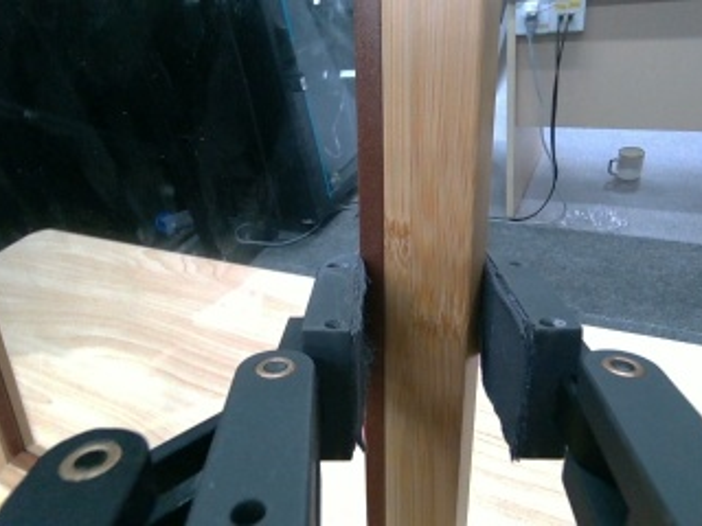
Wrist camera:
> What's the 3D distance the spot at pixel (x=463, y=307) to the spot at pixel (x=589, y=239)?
150.1 centimetres
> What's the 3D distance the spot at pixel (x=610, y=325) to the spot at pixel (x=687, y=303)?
21.0 centimetres
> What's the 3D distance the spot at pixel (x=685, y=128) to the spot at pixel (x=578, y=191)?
46.1 centimetres
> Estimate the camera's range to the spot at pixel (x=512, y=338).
7.6 centimetres
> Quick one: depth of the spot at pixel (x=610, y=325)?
113.9 centimetres
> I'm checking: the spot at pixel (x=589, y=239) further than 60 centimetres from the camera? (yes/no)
yes
